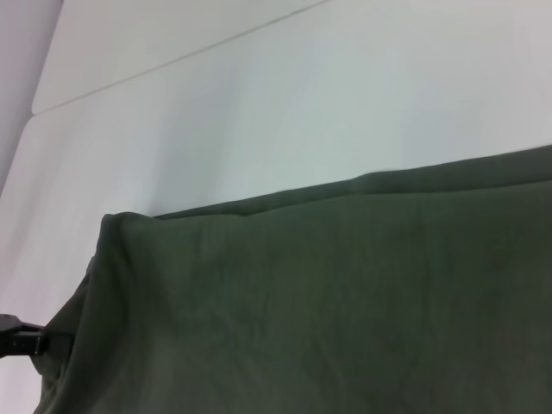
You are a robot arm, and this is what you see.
Measured in 3D, the distance from the spot at (533, 247) to the spot at (515, 293) is 1 inch.
In camera coordinates, the spot at (429, 166) has a depth of 14 inches.
From the lens, the spot at (515, 293) is about 11 inches away.
